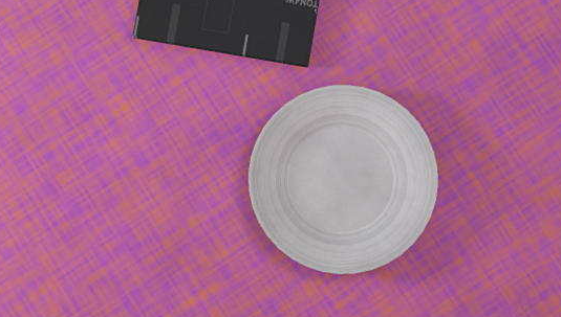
1. What is the depth value of the plate at 343,179?
Depth: 0.770 m.
2. What is the depth value of pixel 386,135?
Depth: 0.770 m.
3. What is the depth value of pixel 237,46?
Depth: 0.764 m.
4. What is the depth value of pixel 394,23?
Depth: 0.786 m.
5. What is the depth value of pixel 279,222?
Depth: 0.755 m.
6. What is the depth value of pixel 146,82?
Depth: 0.769 m.
